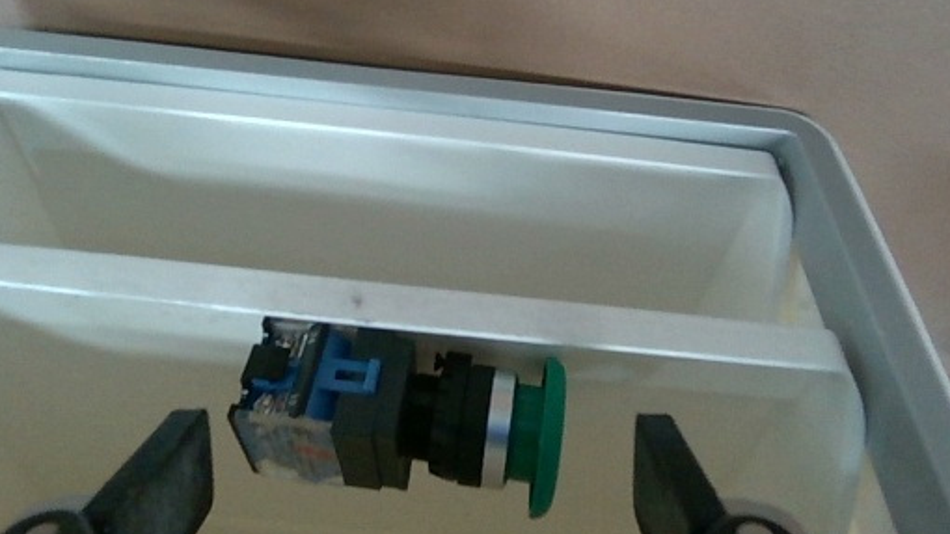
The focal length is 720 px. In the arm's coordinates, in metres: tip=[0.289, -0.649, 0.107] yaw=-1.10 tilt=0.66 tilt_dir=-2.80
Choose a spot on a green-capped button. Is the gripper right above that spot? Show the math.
Green-capped button: pixel (397, 406)
Where the gripper would land: (427, 421)
Offset right in the picture ≈ -0.006 m
Offset up in the picture ≈ 0.005 m
Picture right, in the arm's axes = (cos(yaw), sin(yaw)) = (cos(-1.10), sin(-1.10)) = (0.454, -0.891)
Picture up, in the arm's axes = (-sin(yaw), cos(yaw)) = (0.891, 0.454)
Move = offset right × picture right + offset up × picture up = -0.006 × (0.454, -0.891) + 0.005 × (0.891, 0.454) = (0.002, 0.008) m
New position = tip + move = (0.289, -0.649) + (0.002, 0.008) = (0.291, -0.641) m
Distance to move = √(0.002² + 0.008²) = 0.008 m
Lined up (within 0.02 m)? 0.008 < 0.02, so yes
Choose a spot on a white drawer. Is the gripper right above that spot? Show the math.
White drawer: pixel (369, 194)
Where the gripper would land: (427, 421)
Offset right in the picture ≈ -0.032 m
Offset up in the picture ≈ -0.012 m, after correcting for the viewing angle (in raw pixels, the point is above the landing spot)
Picture right, in the arm's axes = (cos(yaw), sin(yaw)) = (cos(-1.10), sin(-1.10)) = (0.454, -0.891)
Picture up, in the arm's axes = (-sin(yaw), cos(yaw)) = (0.891, 0.454)
Move = offset right × picture right + offset up × picture up = -0.032 × (0.454, -0.891) + (-0.012) × (0.891, 0.454) = (-0.025, 0.023) m
New position = tip + move = (0.289, -0.649) + (-0.025, 0.023) = (0.264, -0.626) m
Distance to move = √((-0.025)² + 0.023²) = 0.034 m
Lined up (within 0.02 m)? 0.034 ≥ 0.02, so no
